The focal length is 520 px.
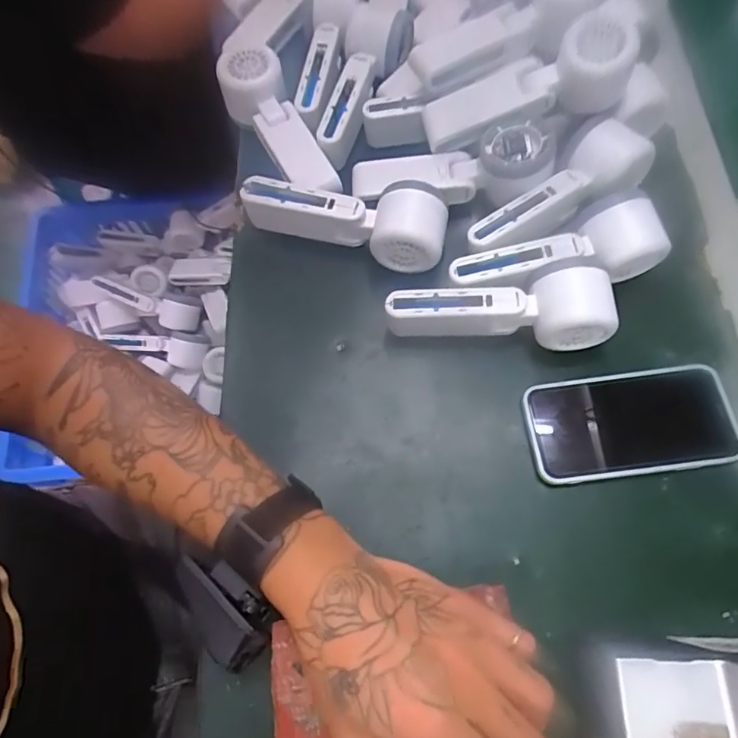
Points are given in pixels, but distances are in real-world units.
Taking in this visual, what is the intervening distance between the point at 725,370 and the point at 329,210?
31.8cm

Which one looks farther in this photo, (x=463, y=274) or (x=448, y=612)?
(x=463, y=274)

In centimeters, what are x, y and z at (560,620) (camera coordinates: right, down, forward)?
(12.6, 16.5, 33.9)

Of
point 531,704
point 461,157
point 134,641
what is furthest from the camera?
point 134,641

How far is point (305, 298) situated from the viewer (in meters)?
0.423

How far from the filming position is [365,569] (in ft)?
0.955

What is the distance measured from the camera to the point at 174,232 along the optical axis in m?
0.814

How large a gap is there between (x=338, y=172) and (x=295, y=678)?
15.14 inches

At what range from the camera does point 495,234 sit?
1.302 feet

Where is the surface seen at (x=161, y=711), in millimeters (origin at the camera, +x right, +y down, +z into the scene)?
(-180, 297, 449)

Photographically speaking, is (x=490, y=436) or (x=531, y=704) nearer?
(x=531, y=704)

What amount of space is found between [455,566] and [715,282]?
0.303m

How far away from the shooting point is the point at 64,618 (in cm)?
47.7

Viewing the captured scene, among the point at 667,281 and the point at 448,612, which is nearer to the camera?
the point at 448,612

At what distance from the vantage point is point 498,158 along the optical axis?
396mm

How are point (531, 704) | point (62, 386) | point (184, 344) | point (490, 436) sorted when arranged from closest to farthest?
point (531, 704) < point (62, 386) < point (490, 436) < point (184, 344)

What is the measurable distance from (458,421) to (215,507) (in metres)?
0.184

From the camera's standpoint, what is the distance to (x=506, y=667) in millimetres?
262

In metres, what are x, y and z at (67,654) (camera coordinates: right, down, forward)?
(-0.281, 0.266, 0.483)

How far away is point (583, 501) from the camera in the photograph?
365 mm

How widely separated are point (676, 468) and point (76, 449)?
400 mm

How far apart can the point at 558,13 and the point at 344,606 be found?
1.521 ft

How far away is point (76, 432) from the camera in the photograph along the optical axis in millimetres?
320
